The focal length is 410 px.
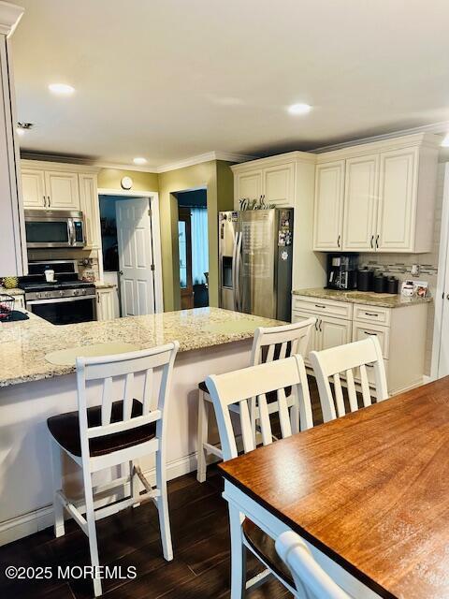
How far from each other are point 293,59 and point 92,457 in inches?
90.2

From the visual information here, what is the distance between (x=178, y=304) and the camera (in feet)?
20.1

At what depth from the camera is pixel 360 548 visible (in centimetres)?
82

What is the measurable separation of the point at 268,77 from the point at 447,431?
7.39 feet

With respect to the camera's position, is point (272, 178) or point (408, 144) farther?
point (272, 178)

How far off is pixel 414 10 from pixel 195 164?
11.8ft

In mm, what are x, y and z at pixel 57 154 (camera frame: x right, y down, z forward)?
(-2007, -1737, 4969)

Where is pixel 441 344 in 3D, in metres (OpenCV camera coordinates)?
(2.02, 0.42, 3.86)

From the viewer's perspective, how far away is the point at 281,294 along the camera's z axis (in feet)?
14.3

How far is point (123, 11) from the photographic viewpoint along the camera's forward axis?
6.04 feet

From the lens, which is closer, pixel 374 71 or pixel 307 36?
pixel 307 36

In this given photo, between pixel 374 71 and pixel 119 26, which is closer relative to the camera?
pixel 119 26

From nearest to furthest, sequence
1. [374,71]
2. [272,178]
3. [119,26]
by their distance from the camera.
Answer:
[119,26] → [374,71] → [272,178]

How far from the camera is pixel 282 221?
428 centimetres

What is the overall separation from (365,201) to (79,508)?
3421 mm

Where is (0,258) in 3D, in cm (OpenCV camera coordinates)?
(-100, -18, 184)

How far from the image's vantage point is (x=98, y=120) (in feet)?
11.5

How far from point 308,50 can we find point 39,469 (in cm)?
255

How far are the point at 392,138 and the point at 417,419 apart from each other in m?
3.06

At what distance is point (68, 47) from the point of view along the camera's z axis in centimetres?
219

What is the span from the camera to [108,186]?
18.0ft

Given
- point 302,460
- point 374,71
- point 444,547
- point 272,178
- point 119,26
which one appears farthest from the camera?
point 272,178

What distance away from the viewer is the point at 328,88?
278 centimetres
